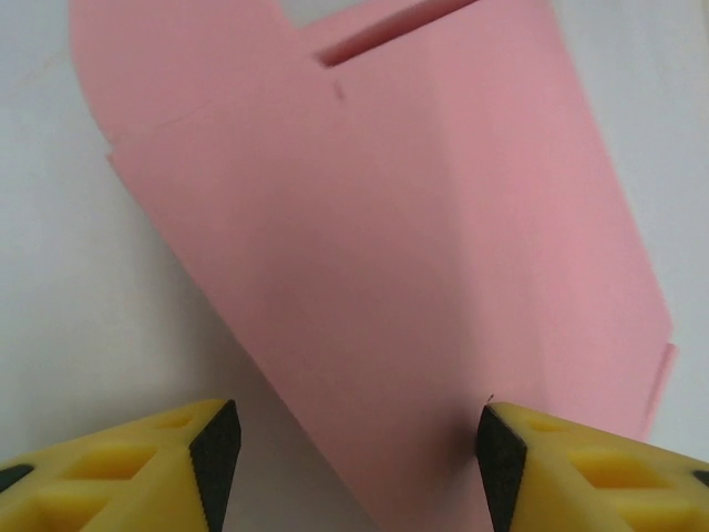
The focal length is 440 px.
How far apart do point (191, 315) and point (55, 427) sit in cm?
3.4

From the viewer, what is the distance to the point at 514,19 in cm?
12.4

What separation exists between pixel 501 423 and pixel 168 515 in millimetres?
58

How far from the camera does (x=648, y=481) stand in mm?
63

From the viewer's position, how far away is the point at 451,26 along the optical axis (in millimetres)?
111

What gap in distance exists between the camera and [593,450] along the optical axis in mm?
70

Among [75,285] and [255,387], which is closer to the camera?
[75,285]

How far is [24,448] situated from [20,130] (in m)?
0.062

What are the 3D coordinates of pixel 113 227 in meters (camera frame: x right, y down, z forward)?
(-0.052, -0.008, 0.094)

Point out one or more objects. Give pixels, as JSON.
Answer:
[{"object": "paper box", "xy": [366, 255]}]

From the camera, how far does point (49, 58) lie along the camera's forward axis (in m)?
0.090

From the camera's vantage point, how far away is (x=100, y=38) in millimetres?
92

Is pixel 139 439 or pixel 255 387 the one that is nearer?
pixel 139 439

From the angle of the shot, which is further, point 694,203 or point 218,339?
point 694,203

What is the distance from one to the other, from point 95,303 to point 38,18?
0.060 metres

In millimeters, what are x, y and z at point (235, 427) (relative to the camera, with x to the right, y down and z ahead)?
(-25, 34, 93)

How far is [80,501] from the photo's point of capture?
0.193ft

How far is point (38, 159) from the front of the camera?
8.7cm
